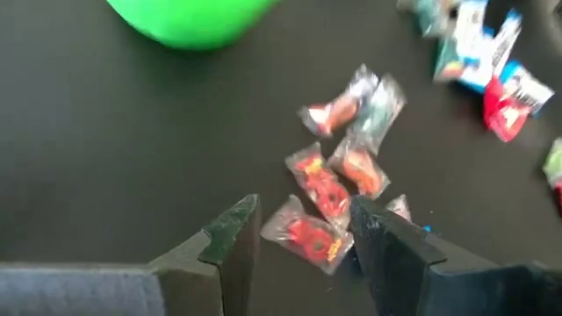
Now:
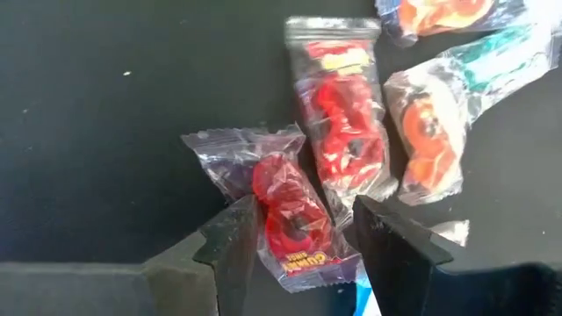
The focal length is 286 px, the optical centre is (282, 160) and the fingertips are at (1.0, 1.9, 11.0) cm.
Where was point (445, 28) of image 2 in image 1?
[342, 123]
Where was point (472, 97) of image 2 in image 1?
[372, 139]
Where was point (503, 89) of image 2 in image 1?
[383, 130]
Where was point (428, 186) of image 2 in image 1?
[372, 190]
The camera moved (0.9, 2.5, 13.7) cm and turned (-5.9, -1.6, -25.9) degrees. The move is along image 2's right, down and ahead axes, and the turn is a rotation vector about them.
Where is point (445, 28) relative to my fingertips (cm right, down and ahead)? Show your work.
Match in image 1: (342, 123)
Lens distortion: small
Corrected for the turn = (342, 123) rotated by (5.9, 1.6, 25.9) degrees = (368, 126)
Disparity in y = 126 - 28 = 98 px
Pixels from centre = 126 - 160 = -34 px
Depth = (focal length · move down - pixels from centre · move ahead) / disparity = (286 · 2.5 - (-34) · 13.7) / 98 = (715 - (-465.8)) / 98 = 1180.8 / 98 = 12.0 cm
Right of the camera = (x - centre x) · depth / focal length = (445 - 282) · 12.0 / 286 = 6.8 cm
Down from the camera = (y - centre y) · depth / focal length = (28 - 160) · 12.0 / 286 = -5.5 cm
From the fingertips = (right, down, depth) - fingertips = (6.8, -5.5, 12.0) - (1.0, 1.9, 11.0) = (5.8, -7.4, 1.0) cm
Would the fingertips close on that exact spot? no
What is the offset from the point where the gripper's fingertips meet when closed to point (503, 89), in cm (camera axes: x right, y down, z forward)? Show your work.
Match in image 1: (383, 130)
Lens distortion: small
Corrected for the turn = (383, 130) rotated by (5.9, 1.6, 25.9) degrees = (402, 151)
Disparity in x = 402 - 503 = -101 px
Pixels from centre = 402 - 282 = 120 px
Depth = (focal length · move right - pixels from centre · move ahead) / disparity = (286 · 0.9 - 120 · 13.7) / (-101) = (257.4 - 1644) / (-101) = -1386.6 / (-101) = 13.7 cm
Right of the camera = (x - centre x) · depth / focal length = (503 - 282) · 13.7 / 286 = 10.6 cm
Down from the camera = (y - centre y) · depth / focal length = (89 - 160) · 13.7 / 286 = -3.4 cm
From the fingertips = (right, down, depth) - fingertips = (10.6, -3.4, 13.7) - (1.0, 1.9, 11.0) = (9.6, -5.3, 2.7) cm
Would the fingertips close on that exact spot? no
